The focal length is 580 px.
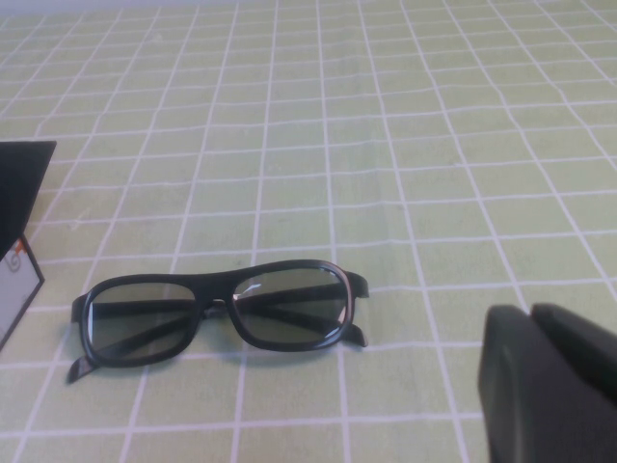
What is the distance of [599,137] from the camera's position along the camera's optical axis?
432mm

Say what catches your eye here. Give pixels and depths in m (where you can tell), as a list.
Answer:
- case (18, 182): 0.341 m
- glasses (217, 302)

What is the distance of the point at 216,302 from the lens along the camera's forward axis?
0.32 metres

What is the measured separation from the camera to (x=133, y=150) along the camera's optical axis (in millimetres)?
473

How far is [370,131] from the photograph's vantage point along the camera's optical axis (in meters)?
0.47

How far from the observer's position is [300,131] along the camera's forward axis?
1.563 ft

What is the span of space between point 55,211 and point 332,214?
0.20 metres

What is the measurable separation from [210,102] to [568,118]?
300 mm

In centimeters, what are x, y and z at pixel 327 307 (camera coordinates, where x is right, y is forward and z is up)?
(1.1, 30.3, -3.3)

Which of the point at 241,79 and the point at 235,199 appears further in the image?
the point at 241,79

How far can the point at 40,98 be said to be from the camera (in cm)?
56.4

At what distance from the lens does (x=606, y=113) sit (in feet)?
1.50

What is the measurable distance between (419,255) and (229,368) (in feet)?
0.43

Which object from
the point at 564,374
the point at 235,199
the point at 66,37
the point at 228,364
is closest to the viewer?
the point at 564,374

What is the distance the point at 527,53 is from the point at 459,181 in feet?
0.75

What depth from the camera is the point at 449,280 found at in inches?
13.00

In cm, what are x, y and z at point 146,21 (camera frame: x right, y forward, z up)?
(-19.4, 71.4, 26.9)

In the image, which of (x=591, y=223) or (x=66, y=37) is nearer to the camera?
(x=591, y=223)
